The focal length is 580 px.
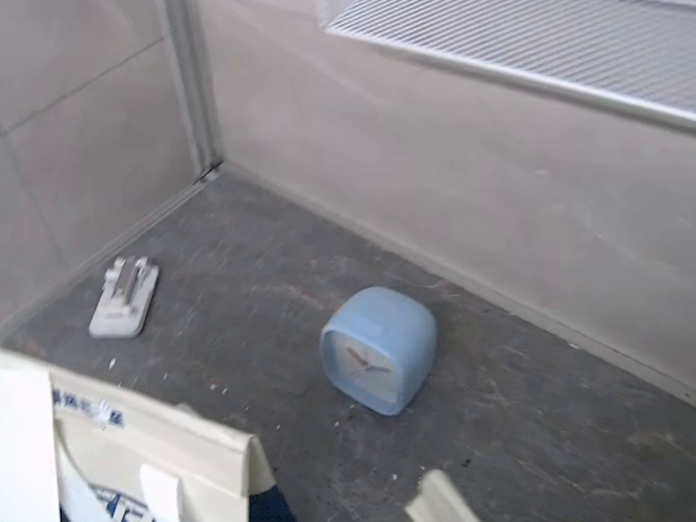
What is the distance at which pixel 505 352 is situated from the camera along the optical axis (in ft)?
2.021

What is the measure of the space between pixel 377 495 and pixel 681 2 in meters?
0.401

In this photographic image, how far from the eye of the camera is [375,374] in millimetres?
529

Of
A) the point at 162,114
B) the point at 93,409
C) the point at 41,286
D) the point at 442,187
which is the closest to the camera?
the point at 93,409

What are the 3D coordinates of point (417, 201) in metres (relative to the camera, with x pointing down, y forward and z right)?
(-0.062, 0.706, 0.072)

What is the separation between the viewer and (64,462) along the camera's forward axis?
302 mm

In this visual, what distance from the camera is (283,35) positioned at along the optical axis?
2.300 feet

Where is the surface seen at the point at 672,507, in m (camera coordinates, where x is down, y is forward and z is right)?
(0.187, 0.508, 0.252)

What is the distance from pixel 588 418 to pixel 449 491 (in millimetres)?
380

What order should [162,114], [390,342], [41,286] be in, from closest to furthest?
[390,342], [41,286], [162,114]

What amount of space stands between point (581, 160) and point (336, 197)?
1.047ft

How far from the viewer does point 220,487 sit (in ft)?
0.875

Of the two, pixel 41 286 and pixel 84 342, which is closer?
pixel 84 342

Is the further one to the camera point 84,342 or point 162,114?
point 162,114

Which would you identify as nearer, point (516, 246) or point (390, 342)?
point (390, 342)

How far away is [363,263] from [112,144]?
1.254 feet

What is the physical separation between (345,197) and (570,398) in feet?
1.163

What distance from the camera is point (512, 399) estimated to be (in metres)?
0.578

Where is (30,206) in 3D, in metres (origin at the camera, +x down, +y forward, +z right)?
(-0.069, 0.700, -0.420)

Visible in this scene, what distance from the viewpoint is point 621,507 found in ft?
1.661

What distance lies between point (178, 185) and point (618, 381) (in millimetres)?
636

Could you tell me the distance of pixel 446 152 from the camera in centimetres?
64.6

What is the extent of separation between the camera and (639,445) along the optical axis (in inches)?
21.44
